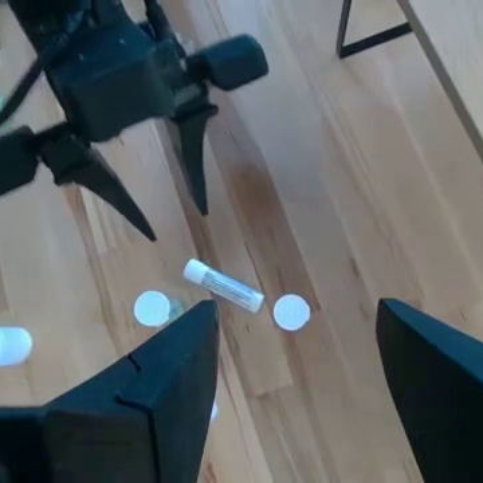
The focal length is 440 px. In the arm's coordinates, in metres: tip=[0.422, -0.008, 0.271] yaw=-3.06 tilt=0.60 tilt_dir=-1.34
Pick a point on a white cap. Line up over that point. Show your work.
White cap: pixel (291, 313)
Spot straight below the gripper: (308, 337)
Gap right in the image ≈ -0.014 m
Gap up in the image ≈ 0.021 m
Image right, in the arm's axes = (cos(yaw), sin(yaw)) = (cos(-3.06), sin(-3.06)) = (-0.997, -0.082)
Image up, in the arm's axes = (-sin(yaw), cos(yaw)) = (0.082, -0.997)
Move = gap right · image right + gap up · image up = -0.014 · (-0.997, -0.082) + 0.021 · (0.082, -0.997) = (0.016, -0.020) m
Goal = tip + move = (0.422, -0.008) + (0.016, -0.020) = (0.438, -0.028) m
Distance to move = √(0.016² + (-0.020)²) = 0.026 m
Lined up before the move (within 0.02 m)? 0.026 ≥ 0.02, so no
